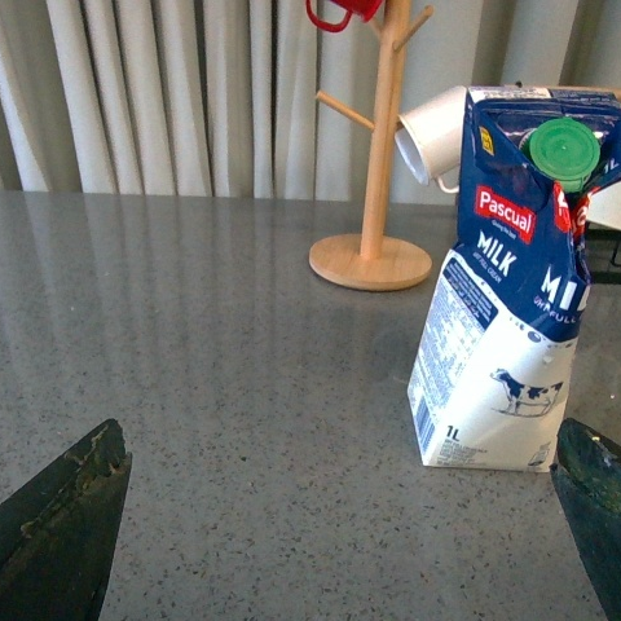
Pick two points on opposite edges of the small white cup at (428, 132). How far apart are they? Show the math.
Physical span ~ 7.6 cm
Edges: (424, 184), (432, 98)
Span in the image = sqrt((432 - 424)**2 + (184 - 98)**2) = 86 px
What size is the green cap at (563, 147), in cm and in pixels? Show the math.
Physical span ~ 2.9 cm
Edges: (540, 127), (590, 171)
Span in the image = sqrt((590 - 540)**2 + (171 - 127)**2) = 67 px
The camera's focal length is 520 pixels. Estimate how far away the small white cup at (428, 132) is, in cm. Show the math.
Distance = focal length * physical span / span in the image = 520 * 7.6 / 86 = 46.0 cm
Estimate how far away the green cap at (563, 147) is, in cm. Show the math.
Distance = focal length * physical span / span in the image = 520 * 2.9 / 67 = 22.5 cm
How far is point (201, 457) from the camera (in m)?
0.297
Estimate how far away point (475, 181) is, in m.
0.260
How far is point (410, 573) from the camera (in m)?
0.236
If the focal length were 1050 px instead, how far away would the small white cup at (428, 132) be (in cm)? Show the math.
Distance = focal length * physical span / span in the image = 1050 * 7.6 / 86 = 92.8 cm
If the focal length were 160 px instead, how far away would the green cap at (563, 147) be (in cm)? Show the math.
Distance = focal length * physical span / span in the image = 160 * 2.9 / 67 = 6.9 cm
